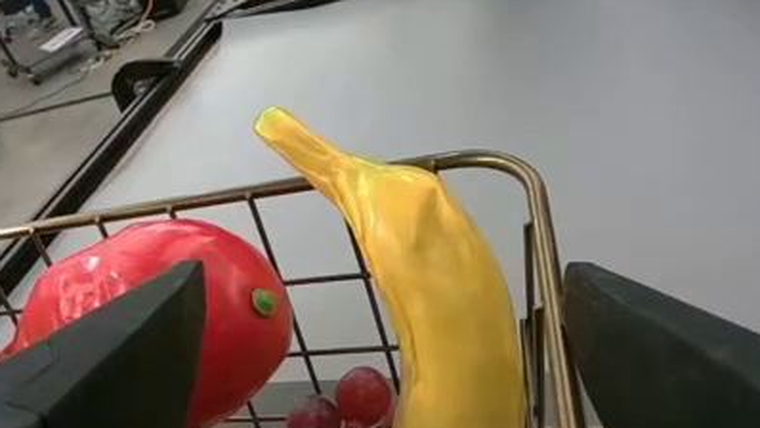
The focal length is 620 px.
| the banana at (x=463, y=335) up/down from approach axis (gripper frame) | down by 0.03 m |
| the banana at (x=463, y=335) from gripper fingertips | 0.05 m |
